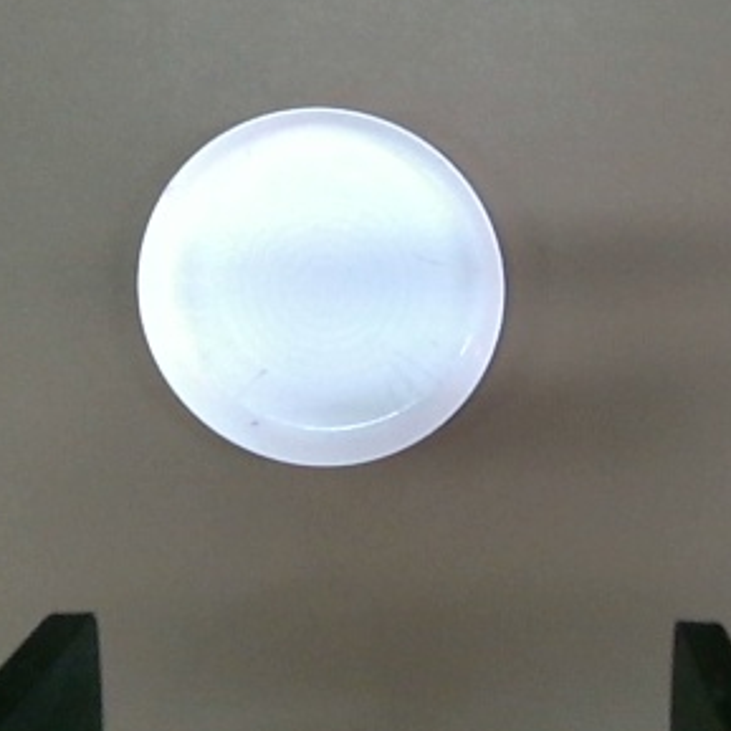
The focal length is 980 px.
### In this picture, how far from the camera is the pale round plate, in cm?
around 51.1 centimeters

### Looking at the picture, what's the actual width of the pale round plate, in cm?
around 18.4 centimeters

